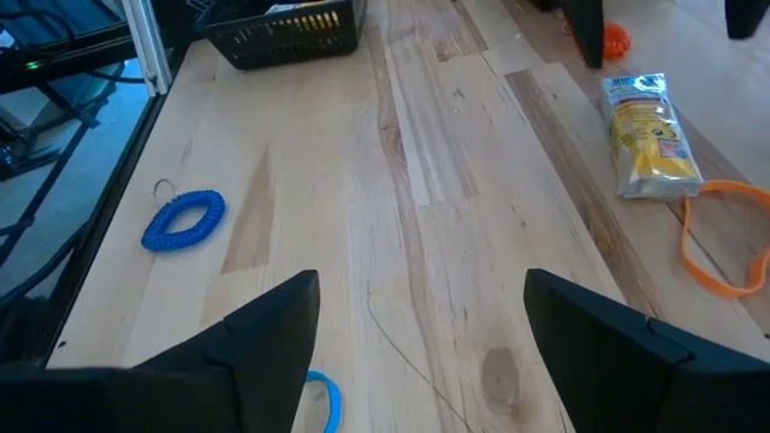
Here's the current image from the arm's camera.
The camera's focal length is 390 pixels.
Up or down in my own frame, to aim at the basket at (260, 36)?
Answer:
Up
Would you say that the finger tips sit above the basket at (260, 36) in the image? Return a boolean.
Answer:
False
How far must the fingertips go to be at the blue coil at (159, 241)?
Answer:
22.2 cm
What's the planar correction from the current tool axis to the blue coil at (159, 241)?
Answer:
16.6 cm left; 5.0 cm down
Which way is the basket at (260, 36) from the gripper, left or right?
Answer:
Left
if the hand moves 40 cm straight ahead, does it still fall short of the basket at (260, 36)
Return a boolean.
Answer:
False
